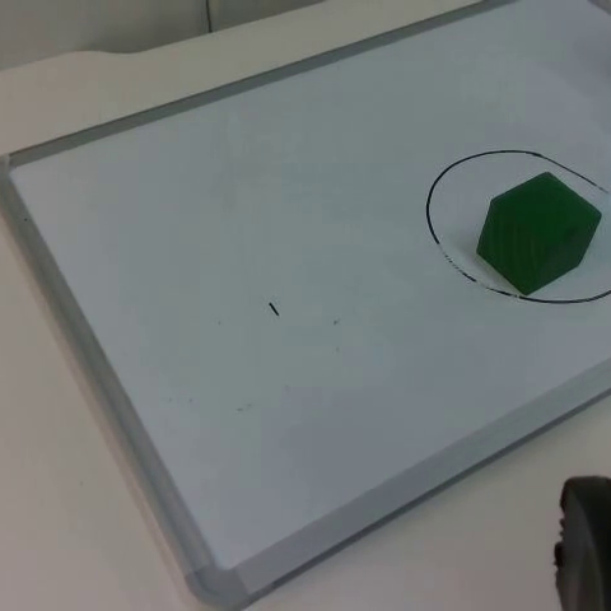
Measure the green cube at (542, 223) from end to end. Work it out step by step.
Physical size ≈ 6.8 cm
Edge pixels: (500, 272), (572, 190)
Apparent size = sqrt((572 - 500)^2 + (272 - 190)^2) = 109 px
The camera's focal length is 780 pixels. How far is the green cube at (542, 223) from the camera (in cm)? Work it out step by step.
Distance = focal length * physical size / apparent size = 780 * 6.8 / 109 = 48.7 cm
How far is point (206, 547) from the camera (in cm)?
39.9
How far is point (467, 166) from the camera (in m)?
0.597
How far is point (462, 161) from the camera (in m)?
0.601
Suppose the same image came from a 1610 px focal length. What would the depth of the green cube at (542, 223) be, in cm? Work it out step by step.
Distance = focal length * physical size / apparent size = 1610 * 6.8 / 109 = 100.4 cm
